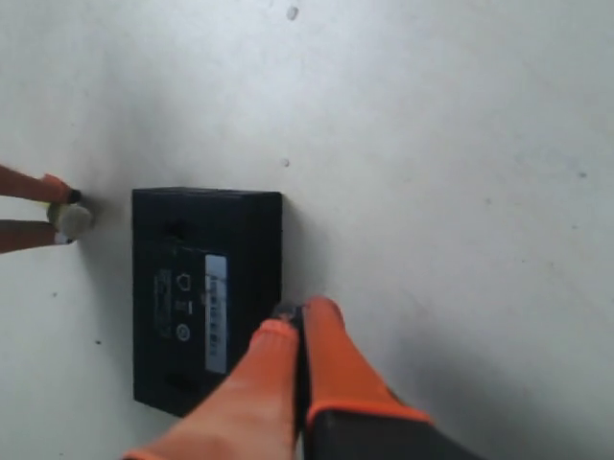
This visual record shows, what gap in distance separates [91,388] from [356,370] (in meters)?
0.199

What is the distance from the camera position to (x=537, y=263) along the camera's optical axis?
0.427ft

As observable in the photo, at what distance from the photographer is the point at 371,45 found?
15.2cm

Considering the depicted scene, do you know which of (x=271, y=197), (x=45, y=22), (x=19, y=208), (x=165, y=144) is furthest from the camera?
(x=19, y=208)

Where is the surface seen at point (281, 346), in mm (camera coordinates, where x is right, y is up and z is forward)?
(-5, -26, 91)

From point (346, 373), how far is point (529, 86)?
0.308 ft

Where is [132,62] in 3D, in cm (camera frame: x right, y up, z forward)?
(-7.6, 6.5, 20.9)

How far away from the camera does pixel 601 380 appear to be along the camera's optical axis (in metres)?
0.124

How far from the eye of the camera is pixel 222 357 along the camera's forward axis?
15.9 centimetres

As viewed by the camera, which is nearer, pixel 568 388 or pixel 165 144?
pixel 568 388

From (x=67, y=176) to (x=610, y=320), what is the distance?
0.231 metres

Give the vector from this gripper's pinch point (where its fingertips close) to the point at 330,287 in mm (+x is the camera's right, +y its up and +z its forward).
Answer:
(9, 5, 43)

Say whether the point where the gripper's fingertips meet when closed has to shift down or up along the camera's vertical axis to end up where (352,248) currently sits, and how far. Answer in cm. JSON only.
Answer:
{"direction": "up", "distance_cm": 1.9}

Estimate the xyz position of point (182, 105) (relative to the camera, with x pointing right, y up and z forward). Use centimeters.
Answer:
(-5.0, 4.3, 19.4)

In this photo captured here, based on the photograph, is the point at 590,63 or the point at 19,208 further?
the point at 19,208

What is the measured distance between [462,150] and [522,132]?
0.64 inches

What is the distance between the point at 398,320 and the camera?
151mm

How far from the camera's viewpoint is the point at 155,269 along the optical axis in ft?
0.566

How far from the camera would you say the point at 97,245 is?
0.746ft

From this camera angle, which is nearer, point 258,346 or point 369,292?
point 258,346

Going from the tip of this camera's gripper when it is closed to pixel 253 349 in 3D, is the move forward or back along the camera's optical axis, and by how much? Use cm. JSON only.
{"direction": "back", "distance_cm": 3.0}

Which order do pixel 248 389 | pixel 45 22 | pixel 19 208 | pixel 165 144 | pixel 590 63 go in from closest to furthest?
1. pixel 248 389
2. pixel 590 63
3. pixel 165 144
4. pixel 45 22
5. pixel 19 208

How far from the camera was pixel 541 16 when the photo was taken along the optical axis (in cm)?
12.7

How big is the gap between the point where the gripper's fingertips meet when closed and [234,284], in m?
0.042

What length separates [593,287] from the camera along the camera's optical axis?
12.4cm

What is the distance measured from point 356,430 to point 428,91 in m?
0.106

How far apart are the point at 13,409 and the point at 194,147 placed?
0.203 m
